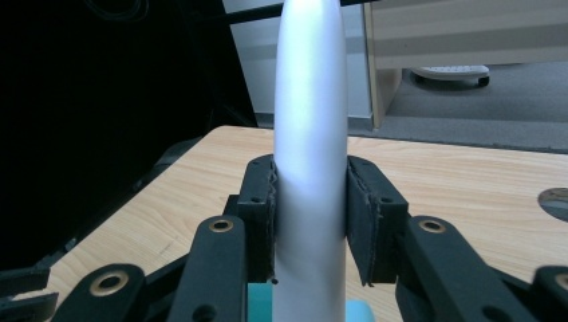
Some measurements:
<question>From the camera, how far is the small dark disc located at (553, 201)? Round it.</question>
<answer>30 centimeters.</answer>
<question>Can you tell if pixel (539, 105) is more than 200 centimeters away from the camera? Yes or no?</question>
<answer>No.</answer>
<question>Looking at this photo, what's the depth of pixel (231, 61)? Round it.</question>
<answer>129 centimeters.</answer>
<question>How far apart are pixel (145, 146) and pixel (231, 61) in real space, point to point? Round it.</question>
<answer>52 centimeters.</answer>
